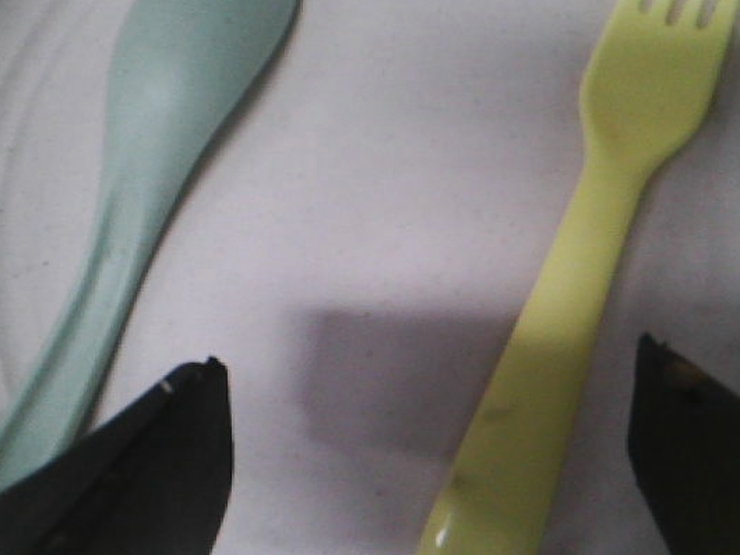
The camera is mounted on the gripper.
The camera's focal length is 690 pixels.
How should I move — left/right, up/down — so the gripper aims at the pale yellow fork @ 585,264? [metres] 0.032 m to the right; 0.013 m up
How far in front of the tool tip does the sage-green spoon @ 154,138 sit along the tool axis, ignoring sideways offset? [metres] ~0.047 m
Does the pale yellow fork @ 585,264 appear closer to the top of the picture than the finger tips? yes
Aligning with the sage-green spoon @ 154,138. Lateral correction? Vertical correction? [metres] 0.059 m to the left; 0.035 m up
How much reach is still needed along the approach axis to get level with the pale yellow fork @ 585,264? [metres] ~0.030 m
